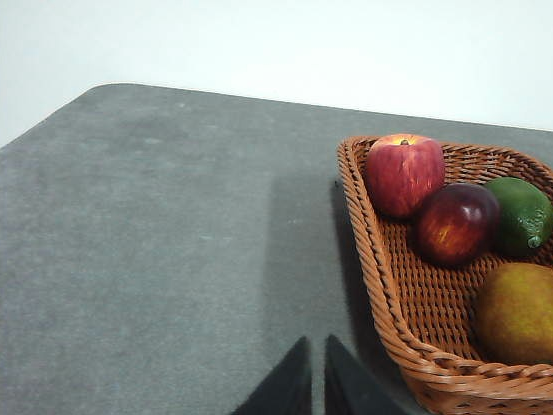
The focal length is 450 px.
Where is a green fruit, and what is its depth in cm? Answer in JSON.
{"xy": [521, 214], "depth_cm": 35.2}
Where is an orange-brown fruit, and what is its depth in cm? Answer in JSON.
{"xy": [529, 312], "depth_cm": 25.3}
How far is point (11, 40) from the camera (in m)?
0.641
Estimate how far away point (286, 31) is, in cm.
66.0
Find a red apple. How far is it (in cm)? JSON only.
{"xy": [404, 173], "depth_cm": 36.8}
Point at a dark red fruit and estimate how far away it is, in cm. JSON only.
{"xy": [453, 222], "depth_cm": 32.7}
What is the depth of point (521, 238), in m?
0.351
